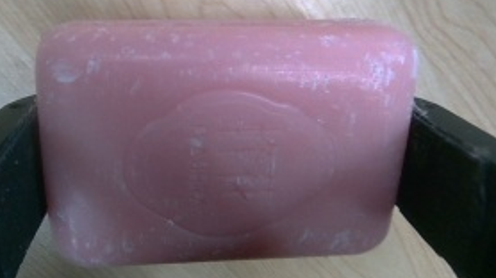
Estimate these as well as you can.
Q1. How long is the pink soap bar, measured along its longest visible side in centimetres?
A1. I'd say 6.9cm.

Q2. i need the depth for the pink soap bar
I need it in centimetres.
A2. 6.8cm or so.

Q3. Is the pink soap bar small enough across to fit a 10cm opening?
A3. yes

